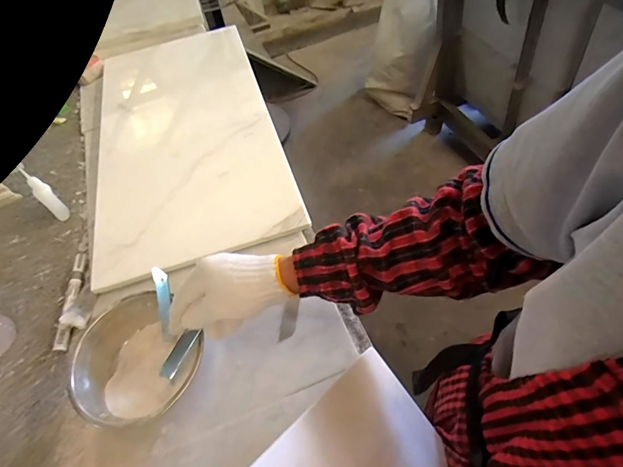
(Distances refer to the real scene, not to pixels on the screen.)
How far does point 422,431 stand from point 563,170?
11.96 inches

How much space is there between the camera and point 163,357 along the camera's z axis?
17.98 inches

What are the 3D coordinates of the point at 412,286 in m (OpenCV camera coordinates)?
(0.093, 0.049, 0.351)

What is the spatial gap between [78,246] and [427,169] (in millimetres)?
1332

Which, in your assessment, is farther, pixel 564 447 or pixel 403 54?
pixel 403 54

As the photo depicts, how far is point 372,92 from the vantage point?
2.187 metres

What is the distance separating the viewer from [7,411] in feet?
1.506

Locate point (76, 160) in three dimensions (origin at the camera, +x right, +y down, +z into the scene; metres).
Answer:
(-0.442, -0.137, 0.718)

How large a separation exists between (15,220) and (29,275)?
0.450ft

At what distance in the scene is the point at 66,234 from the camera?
2.008 feet

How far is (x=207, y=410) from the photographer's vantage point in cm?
42.4

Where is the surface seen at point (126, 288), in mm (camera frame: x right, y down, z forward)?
(-255, 75, 527)

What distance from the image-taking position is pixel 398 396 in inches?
16.19

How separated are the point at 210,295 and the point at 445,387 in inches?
11.29

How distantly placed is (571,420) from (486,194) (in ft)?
0.514

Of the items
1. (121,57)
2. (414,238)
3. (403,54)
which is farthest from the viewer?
(403,54)

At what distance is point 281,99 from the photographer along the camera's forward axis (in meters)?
2.284

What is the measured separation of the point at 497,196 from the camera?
0.885 feet

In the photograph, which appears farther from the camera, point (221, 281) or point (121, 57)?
point (121, 57)

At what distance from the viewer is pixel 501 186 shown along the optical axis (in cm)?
26.5

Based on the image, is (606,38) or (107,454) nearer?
(107,454)

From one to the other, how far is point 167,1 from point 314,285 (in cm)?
97.3

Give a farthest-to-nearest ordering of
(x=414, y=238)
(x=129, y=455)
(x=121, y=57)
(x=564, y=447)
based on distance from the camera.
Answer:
1. (x=121, y=57)
2. (x=129, y=455)
3. (x=414, y=238)
4. (x=564, y=447)
